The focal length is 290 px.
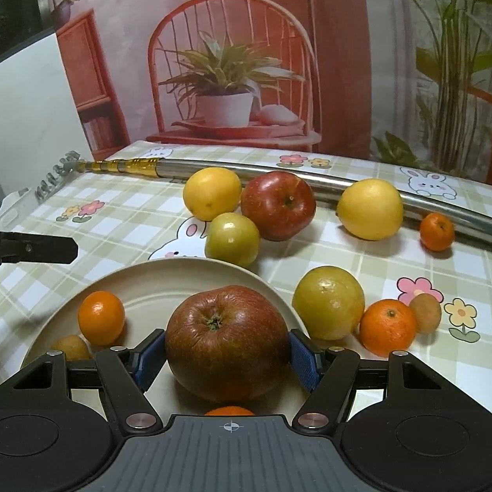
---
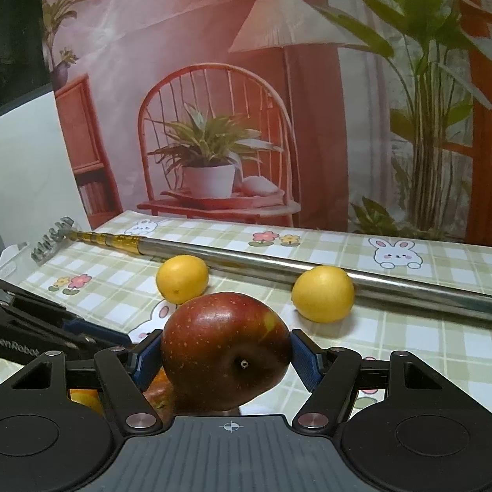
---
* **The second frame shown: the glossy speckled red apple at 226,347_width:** 56 mm
